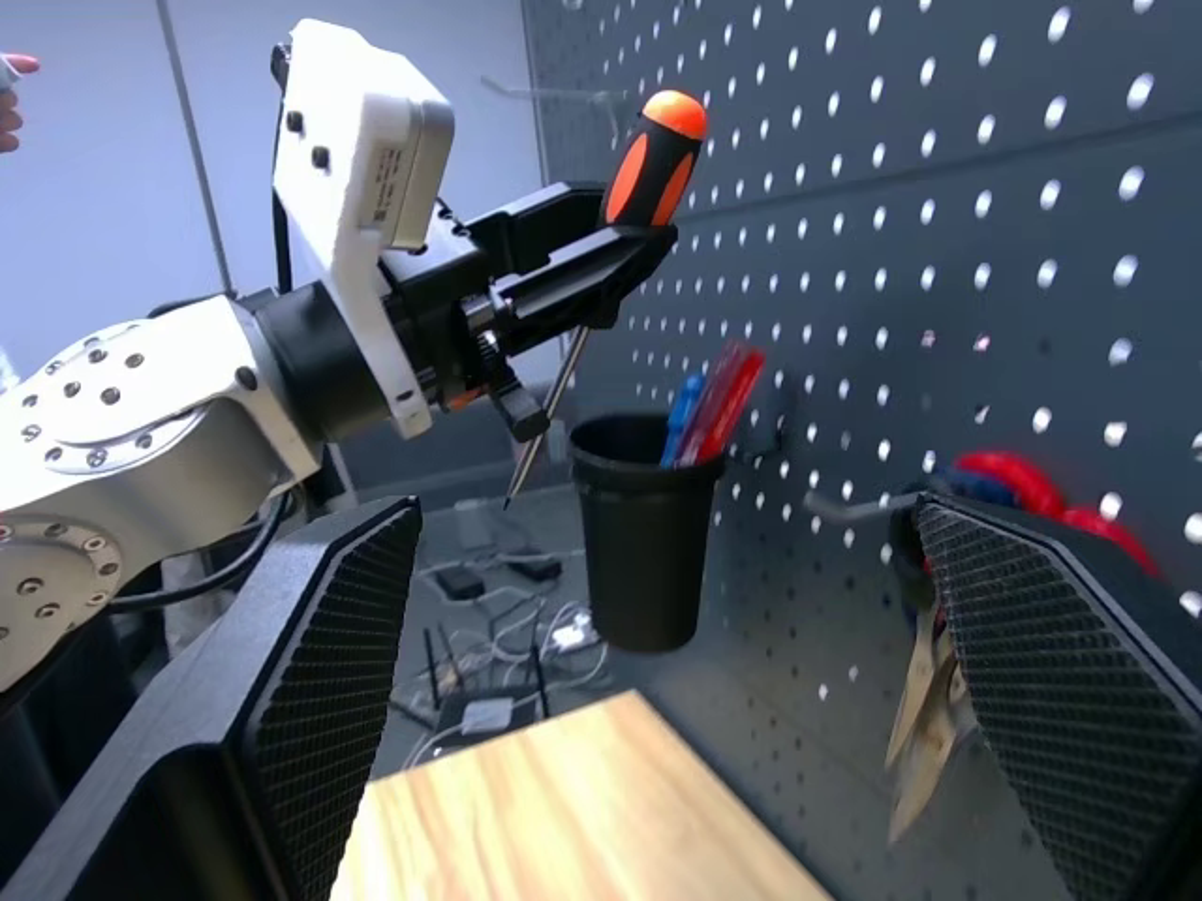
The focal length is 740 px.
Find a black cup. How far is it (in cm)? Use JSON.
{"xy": [645, 511], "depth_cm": 33.8}
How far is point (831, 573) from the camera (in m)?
0.348
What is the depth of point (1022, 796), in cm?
8.2
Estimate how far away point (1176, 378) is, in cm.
19.2
